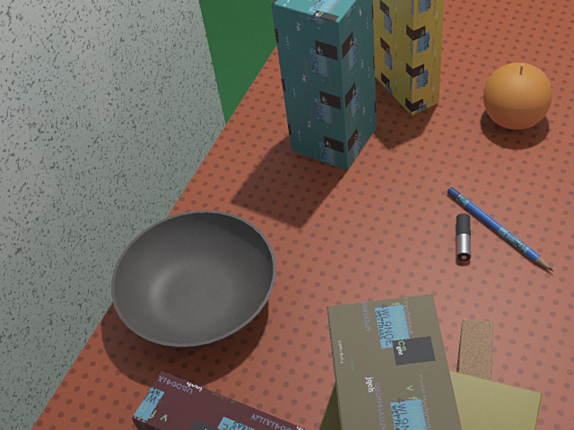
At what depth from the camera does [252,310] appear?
81.3 centimetres

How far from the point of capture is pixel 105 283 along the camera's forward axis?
1.43 meters

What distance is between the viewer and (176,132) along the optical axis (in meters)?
1.52

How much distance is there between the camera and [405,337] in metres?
0.48

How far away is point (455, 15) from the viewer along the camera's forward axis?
3.553ft

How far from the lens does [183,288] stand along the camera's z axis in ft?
2.80

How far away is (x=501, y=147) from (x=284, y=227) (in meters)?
0.26

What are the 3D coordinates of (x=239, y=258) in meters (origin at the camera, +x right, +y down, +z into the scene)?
(-0.047, 0.043, 0.861)

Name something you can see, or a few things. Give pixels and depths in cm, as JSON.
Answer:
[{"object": "battery", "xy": [463, 236], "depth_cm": 84.6}, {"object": "pen", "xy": [498, 227], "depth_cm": 85.6}, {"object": "box", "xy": [327, 76], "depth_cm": 83.9}, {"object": "bowl", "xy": [194, 279], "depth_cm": 85.8}]

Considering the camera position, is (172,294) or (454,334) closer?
(454,334)

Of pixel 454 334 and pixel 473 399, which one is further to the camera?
pixel 454 334

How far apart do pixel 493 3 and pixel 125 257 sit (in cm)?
58.0

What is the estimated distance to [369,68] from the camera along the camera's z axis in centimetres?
88.6

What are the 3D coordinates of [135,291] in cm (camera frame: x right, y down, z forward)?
(-14.6, 7.4, 84.1)

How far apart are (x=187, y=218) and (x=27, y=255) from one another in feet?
1.41

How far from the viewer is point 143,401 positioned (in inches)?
29.13

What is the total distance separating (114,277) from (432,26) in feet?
1.35

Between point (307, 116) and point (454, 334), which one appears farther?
point (307, 116)
